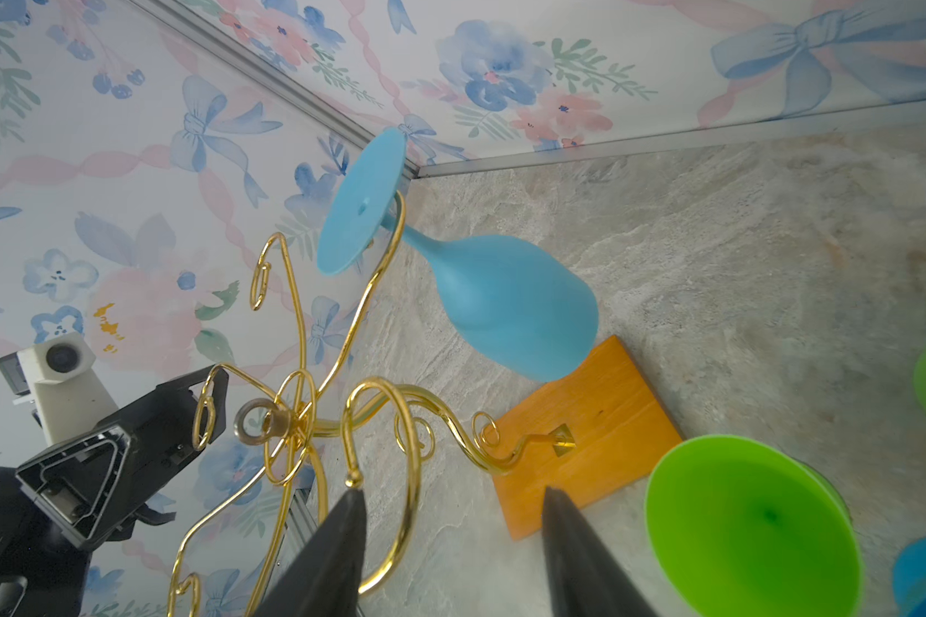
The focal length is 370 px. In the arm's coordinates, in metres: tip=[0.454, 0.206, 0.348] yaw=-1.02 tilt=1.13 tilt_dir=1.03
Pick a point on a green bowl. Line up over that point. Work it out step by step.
Green bowl: pixel (748, 520)
Going straight down, the gripper lands at: (668, 500)
Error right in the picture ~ 0.022 m
Error up in the picture ~ -0.011 m
Picture right, in the arm's axes = (cos(yaw), sin(yaw)) = (cos(-1.02), sin(-1.02)) = (0.523, -0.852)
Picture up, in the arm's axes = (-sin(yaw), cos(yaw)) = (0.852, 0.523)
Move = error right * picture right + error up * picture up = 0.022 * (0.523, -0.852) + (-0.011) * (0.852, 0.523) = (0.002, -0.024) m
New position = tip + move = (0.454, 0.206) + (0.002, -0.024) = (0.456, 0.182) m
Length of the move = sqrt(0.002**2 + (-0.024)**2) = 0.024 m
Lined up to begin with (within 0.02 m)? 0.024 >= 0.02, so no
